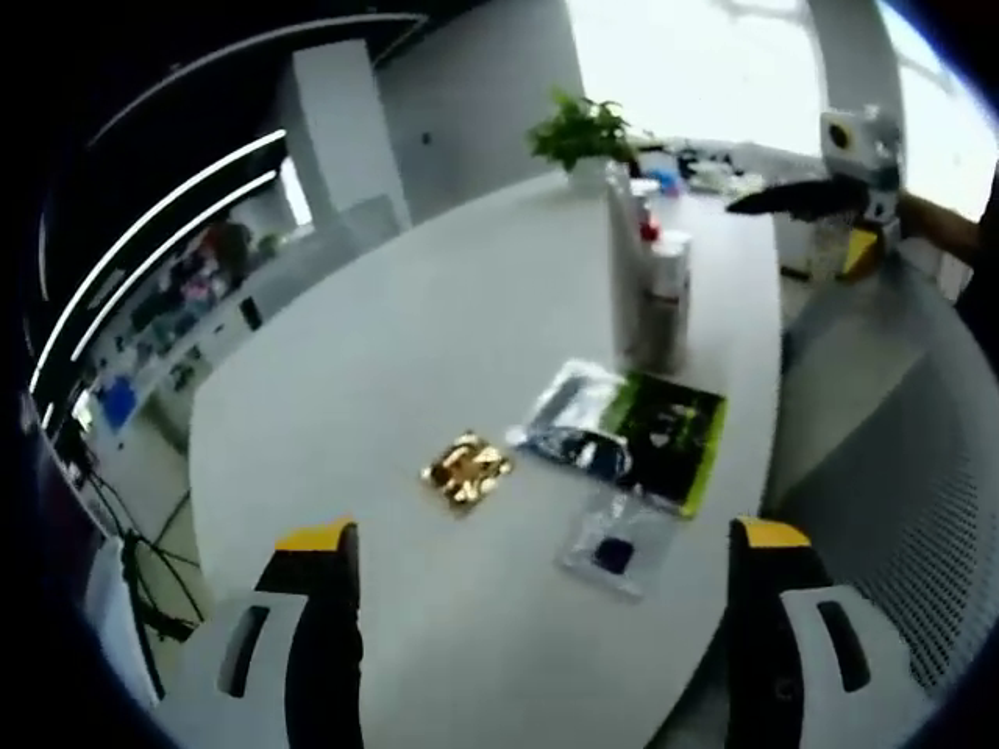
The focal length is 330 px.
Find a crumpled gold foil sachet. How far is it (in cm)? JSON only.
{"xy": [467, 470], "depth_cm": 26.3}
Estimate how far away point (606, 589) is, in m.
0.174
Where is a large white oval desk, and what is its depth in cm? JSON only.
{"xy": [375, 359], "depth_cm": 42.4}
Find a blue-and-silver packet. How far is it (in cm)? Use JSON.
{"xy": [575, 425], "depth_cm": 27.3}
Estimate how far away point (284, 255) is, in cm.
89.9
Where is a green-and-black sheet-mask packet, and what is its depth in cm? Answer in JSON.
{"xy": [671, 442], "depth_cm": 23.9}
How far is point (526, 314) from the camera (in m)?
0.426
